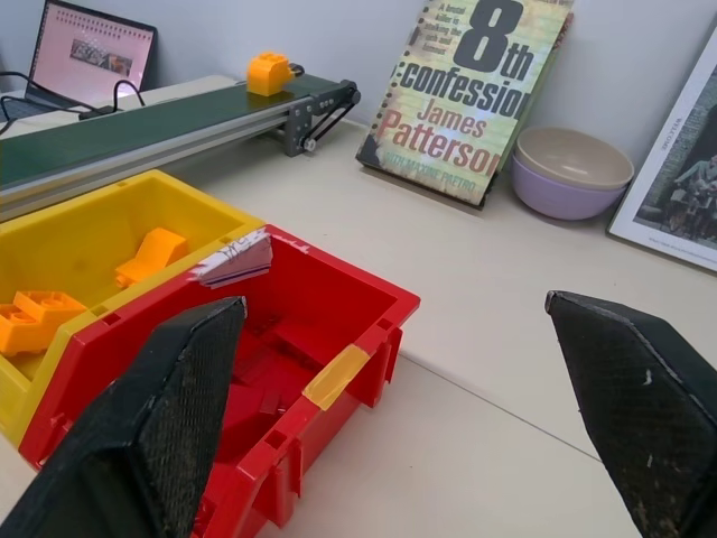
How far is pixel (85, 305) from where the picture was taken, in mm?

It's 321 mm away.

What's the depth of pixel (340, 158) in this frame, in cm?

Depth: 59.1 cm.

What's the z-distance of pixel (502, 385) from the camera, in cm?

Pixel (502, 385) sits about 31.6 cm away.

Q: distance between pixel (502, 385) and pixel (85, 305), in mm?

Estimated: 309 mm.

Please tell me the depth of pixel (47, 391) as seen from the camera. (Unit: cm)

Somewhere near 21.1 cm.

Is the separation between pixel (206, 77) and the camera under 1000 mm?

yes

